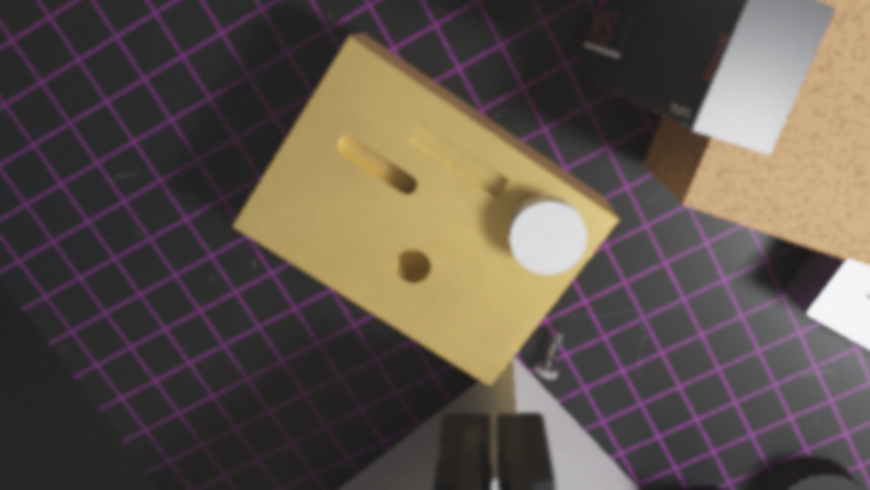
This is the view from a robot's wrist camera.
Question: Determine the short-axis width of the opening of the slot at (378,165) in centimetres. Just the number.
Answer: 0.8

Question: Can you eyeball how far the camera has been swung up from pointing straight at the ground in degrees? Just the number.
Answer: 20

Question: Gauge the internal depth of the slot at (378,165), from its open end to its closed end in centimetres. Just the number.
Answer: 1.0

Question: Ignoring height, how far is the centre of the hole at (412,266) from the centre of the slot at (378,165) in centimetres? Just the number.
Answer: 4.2

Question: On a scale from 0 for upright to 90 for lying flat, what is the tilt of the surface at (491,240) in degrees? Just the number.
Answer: 90

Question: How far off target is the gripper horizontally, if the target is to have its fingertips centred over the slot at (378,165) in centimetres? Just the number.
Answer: 5.1

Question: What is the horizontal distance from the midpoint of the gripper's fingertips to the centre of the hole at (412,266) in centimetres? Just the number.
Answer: 3.3

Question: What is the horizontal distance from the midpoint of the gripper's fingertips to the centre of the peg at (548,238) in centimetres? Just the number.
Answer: 2.1

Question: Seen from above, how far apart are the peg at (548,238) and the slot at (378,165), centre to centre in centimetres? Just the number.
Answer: 6.9

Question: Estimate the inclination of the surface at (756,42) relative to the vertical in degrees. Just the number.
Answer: 76

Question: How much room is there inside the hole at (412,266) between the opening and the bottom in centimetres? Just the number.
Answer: 1.4

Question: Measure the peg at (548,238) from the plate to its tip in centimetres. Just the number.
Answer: 1.1

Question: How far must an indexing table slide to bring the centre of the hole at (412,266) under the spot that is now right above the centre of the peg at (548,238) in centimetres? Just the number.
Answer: 5.4

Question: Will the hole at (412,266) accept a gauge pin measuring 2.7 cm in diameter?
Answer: No

